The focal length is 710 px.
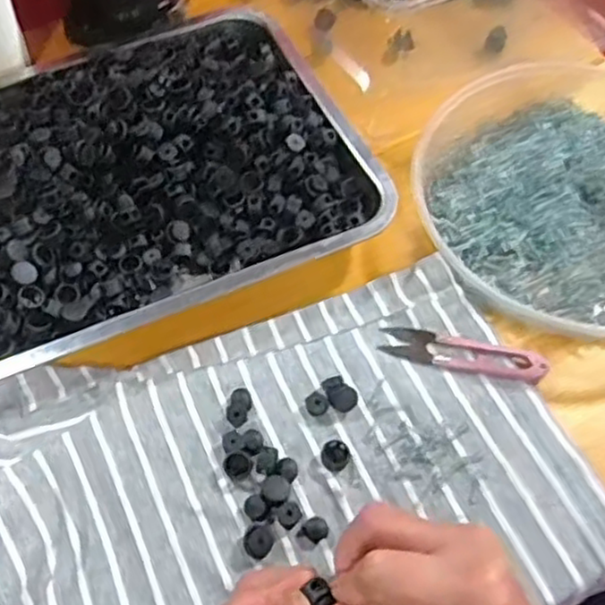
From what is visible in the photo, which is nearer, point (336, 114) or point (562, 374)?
point (562, 374)

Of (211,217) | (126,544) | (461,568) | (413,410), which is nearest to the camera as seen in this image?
(461,568)

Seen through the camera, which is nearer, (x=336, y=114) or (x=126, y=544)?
(x=126, y=544)

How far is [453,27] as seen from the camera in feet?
2.09

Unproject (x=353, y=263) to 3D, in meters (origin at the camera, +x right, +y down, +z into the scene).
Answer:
(0.035, -0.027, 0.504)

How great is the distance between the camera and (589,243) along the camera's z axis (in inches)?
20.16

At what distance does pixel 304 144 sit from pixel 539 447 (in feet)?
0.84

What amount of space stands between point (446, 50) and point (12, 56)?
367mm

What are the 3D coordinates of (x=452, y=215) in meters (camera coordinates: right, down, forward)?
(0.101, -0.059, 0.499)

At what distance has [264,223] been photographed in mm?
496

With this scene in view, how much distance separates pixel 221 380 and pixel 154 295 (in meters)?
0.08

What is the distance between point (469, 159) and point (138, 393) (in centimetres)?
29.2

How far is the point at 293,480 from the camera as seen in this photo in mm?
419

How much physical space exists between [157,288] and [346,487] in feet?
0.60

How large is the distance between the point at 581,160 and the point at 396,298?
17.2cm

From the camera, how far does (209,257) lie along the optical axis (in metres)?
0.49

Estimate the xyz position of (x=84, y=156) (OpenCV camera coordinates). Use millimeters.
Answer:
(-149, -100, 475)

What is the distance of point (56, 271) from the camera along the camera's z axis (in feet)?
1.53

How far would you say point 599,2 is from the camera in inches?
38.77

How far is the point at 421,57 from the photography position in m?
0.63

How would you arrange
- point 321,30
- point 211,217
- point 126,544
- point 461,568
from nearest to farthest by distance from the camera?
point 461,568, point 126,544, point 211,217, point 321,30

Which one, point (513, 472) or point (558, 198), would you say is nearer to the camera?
point (513, 472)

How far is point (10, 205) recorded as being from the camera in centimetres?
46.0
